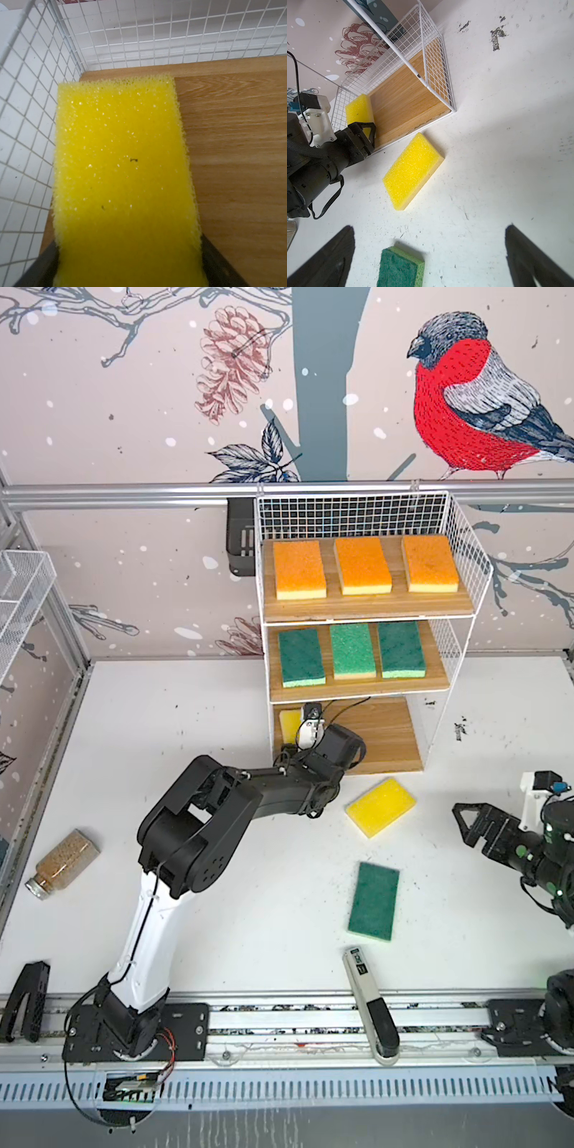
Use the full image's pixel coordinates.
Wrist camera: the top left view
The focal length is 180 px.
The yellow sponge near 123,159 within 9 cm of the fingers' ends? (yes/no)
yes
